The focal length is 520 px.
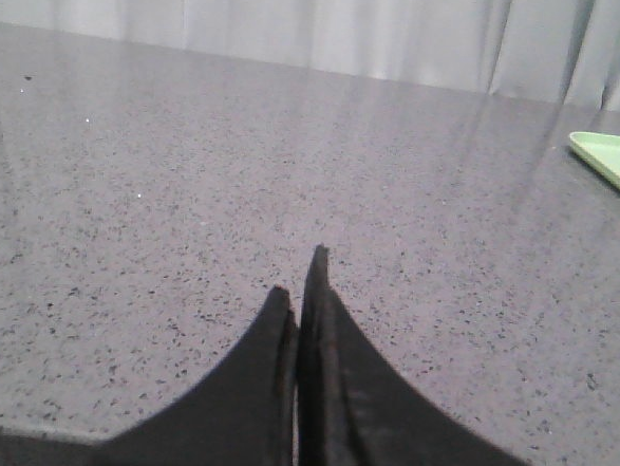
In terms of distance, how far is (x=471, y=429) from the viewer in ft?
0.680

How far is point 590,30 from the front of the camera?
697 millimetres

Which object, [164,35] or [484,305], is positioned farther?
[164,35]

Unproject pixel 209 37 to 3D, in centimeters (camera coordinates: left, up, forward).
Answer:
(14.2, 27.7, 72.4)

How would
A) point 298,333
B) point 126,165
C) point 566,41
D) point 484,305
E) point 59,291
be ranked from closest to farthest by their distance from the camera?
point 298,333 < point 59,291 < point 484,305 < point 126,165 < point 566,41

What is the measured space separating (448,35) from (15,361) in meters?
0.678

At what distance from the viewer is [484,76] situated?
2.419 feet

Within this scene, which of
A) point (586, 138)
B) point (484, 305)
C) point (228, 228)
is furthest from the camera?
point (586, 138)

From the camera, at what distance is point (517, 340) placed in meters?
0.249

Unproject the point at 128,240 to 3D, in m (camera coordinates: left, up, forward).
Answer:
(0.099, -0.004, 0.282)

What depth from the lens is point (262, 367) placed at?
0.084 metres

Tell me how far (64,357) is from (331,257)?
0.470 ft

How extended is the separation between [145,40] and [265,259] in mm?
573

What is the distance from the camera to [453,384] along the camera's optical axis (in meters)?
0.218

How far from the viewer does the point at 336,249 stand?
0.987ft

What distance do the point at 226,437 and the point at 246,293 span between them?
19.2 centimetres

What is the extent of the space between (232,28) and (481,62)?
1.161ft

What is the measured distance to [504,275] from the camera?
0.985 ft

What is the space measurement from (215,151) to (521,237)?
0.774ft

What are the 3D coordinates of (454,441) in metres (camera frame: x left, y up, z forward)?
(-0.018, -0.026, 0.066)

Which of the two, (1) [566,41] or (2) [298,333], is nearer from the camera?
(2) [298,333]

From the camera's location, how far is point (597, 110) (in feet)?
2.419

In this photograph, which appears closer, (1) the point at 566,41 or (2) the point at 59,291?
(2) the point at 59,291
